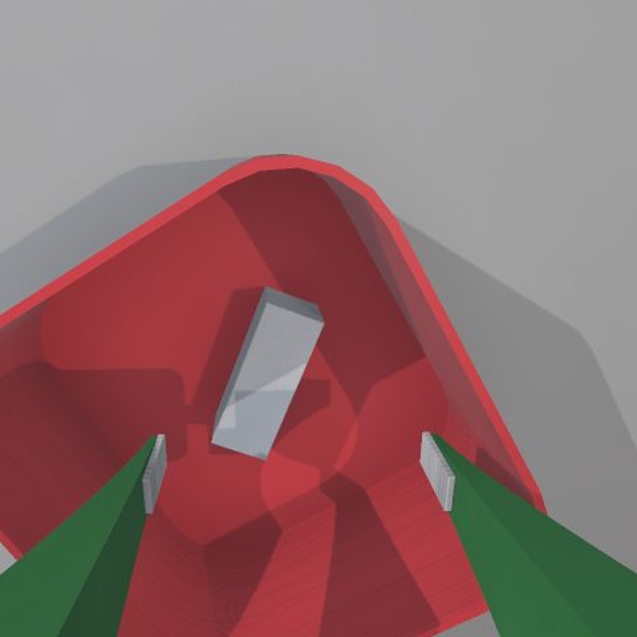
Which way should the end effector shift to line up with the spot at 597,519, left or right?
right
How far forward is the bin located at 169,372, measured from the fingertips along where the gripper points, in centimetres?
5.4 cm
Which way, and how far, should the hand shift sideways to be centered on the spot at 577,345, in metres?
0.128 m to the right
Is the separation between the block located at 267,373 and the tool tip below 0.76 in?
no
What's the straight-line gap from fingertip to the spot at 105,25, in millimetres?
168 mm
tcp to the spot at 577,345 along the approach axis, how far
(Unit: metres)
0.059 m
